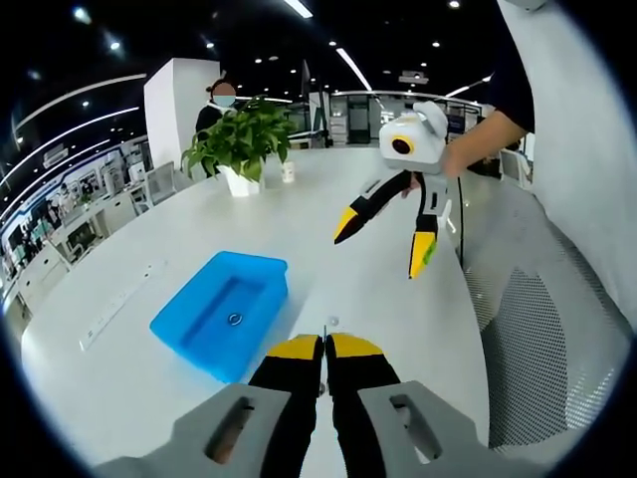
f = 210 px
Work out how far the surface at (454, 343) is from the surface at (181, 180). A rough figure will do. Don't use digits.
three hundred nineteen centimetres
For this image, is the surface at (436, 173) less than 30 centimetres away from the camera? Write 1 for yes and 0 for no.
1
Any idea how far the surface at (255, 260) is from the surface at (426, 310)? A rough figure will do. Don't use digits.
twenty-four centimetres
